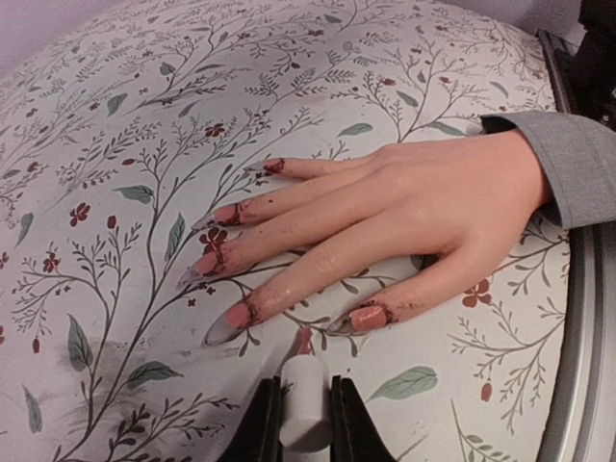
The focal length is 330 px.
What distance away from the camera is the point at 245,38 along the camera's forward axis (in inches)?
11.62

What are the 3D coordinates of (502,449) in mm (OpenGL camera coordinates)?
(84, -95, -99)

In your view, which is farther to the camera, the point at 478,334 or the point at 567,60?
the point at 567,60

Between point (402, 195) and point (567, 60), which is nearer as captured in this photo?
point (402, 195)

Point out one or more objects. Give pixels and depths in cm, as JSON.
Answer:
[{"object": "flowered table", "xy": [107, 115], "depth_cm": 22.8}, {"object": "polish brush", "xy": [306, 390], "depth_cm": 8.4}, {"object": "nails", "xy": [233, 314], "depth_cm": 12.3}]

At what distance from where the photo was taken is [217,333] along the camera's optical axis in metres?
0.13

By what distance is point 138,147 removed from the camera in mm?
203

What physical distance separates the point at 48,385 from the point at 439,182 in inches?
8.31

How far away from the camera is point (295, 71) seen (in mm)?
252

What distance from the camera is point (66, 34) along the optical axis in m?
0.39

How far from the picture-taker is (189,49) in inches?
11.35

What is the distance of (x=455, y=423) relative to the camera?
109 millimetres

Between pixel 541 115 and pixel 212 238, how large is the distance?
0.21 meters

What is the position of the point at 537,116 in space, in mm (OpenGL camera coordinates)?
(142, 67, -159)

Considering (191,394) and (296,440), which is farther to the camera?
(191,394)

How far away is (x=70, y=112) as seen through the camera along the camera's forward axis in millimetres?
238

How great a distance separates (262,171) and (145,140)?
9.4cm

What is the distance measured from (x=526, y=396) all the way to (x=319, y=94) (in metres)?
0.23
